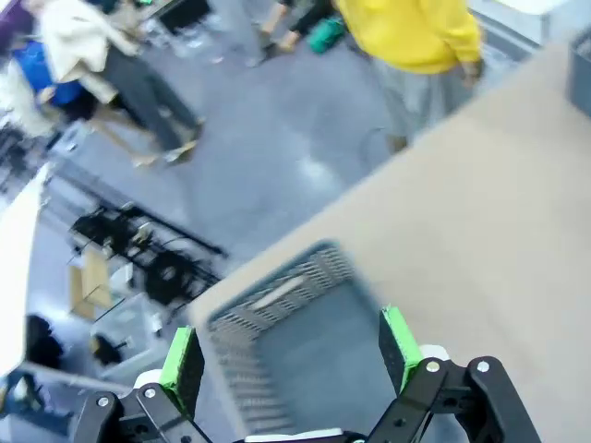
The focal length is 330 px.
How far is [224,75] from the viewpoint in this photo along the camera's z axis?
282.0 centimetres

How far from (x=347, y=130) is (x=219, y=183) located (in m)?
0.87

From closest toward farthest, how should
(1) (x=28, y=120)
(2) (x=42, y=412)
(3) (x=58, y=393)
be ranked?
(2) (x=42, y=412) → (1) (x=28, y=120) → (3) (x=58, y=393)

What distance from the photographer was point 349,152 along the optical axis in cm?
178.1

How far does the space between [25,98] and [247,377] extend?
2.35m

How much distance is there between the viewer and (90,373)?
190.0cm

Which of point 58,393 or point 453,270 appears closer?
point 453,270

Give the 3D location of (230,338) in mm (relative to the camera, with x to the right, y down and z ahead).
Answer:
(-93, 165, 465)

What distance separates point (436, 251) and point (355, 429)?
28.6 centimetres

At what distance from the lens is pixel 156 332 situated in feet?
5.42

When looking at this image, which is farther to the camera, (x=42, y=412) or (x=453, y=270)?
(x=42, y=412)

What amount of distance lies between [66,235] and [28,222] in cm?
197.2

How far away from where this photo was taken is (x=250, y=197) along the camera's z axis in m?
1.93

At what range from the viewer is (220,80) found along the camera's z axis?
2792 mm

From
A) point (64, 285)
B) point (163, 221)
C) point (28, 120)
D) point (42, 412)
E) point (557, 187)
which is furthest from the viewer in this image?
point (64, 285)

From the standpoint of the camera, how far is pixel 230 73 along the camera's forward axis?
109.59 inches

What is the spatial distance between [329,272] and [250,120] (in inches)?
79.55

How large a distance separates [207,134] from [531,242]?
2386 mm

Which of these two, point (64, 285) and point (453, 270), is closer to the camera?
point (453, 270)

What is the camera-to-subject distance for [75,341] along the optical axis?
6.936ft

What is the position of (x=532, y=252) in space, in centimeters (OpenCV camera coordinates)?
(35.2, 4.0, 40.6)

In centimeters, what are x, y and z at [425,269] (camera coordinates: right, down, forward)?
(19.5, 6.4, 46.9)

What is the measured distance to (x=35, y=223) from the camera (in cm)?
125.0
